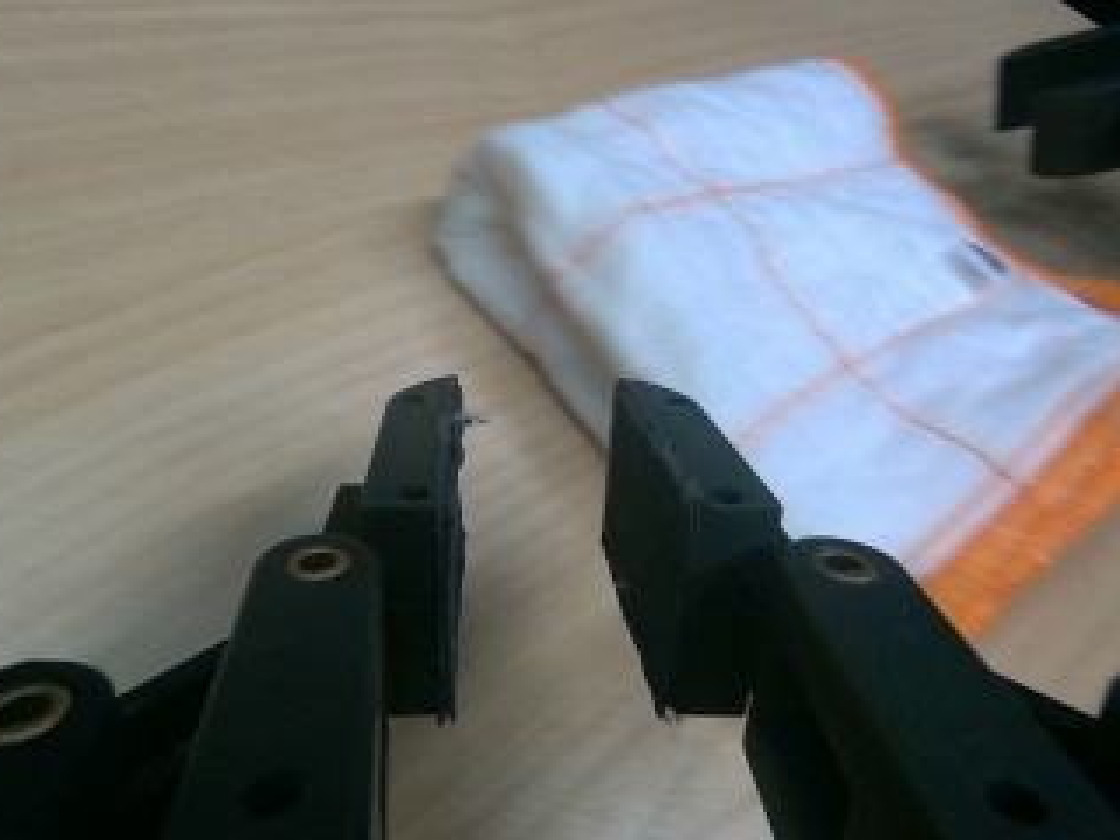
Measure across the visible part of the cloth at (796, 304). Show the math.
Physical span ≈ 13.0 cm
Edges: (532, 119), (1099, 517)
Span in the image = sqrt((1099 - 532)^2 + (517 - 119)^2) = 693 px
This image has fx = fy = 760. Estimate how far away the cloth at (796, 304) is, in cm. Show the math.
Depth = focal length * physical span / span in the image = 760 * 13.0 / 693 = 14.3 cm
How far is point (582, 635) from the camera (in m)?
0.12
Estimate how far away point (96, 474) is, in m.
0.12
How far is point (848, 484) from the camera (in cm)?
13.1
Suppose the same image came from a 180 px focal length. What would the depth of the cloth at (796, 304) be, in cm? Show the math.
Depth = focal length * physical span / span in the image = 180 * 13.0 / 693 = 3.4 cm
